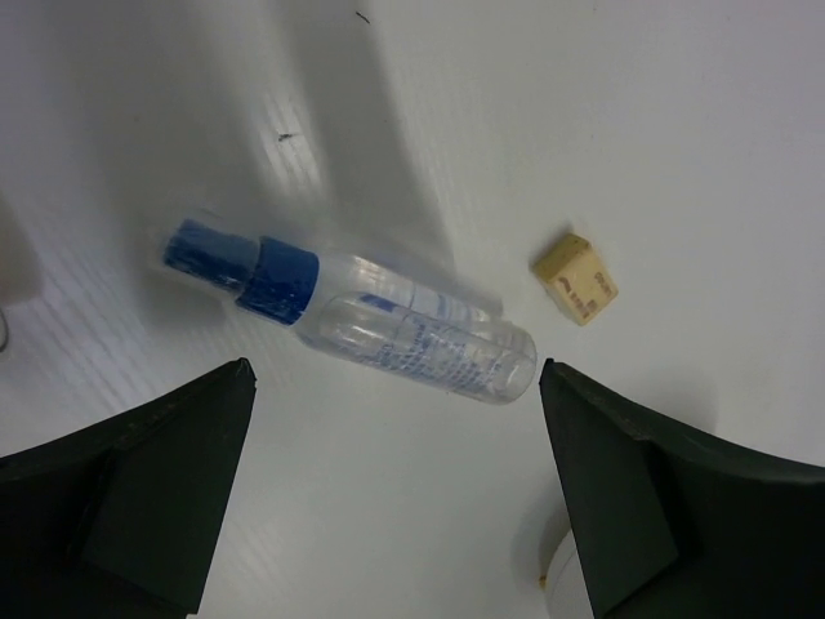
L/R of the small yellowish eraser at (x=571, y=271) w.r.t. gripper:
right
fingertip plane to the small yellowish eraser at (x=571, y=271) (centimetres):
5.5
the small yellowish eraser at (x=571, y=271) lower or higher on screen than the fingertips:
higher
